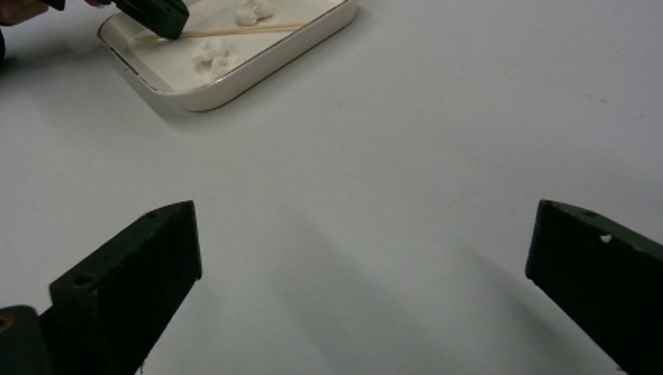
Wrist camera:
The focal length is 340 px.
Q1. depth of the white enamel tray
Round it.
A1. 0.22 m.

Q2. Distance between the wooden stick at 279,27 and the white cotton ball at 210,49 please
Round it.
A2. 0.05 m.

